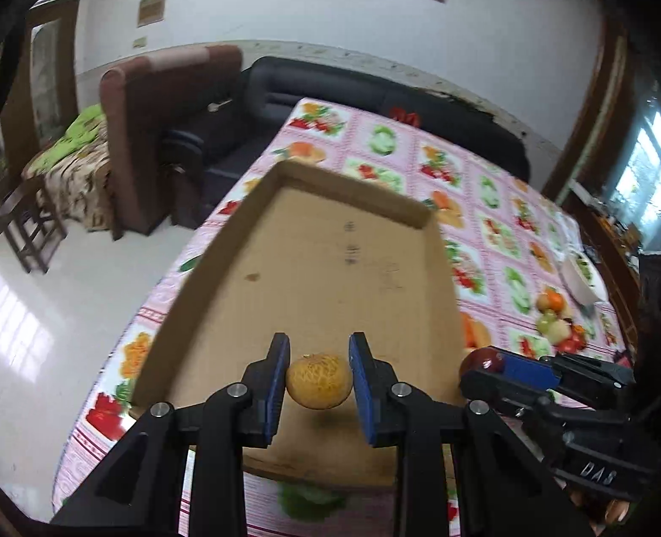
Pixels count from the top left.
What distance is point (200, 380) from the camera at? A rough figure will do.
approximately 15 cm

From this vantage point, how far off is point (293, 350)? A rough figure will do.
approximately 18 cm

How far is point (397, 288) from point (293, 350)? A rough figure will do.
approximately 12 cm

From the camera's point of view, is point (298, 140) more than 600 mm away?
no

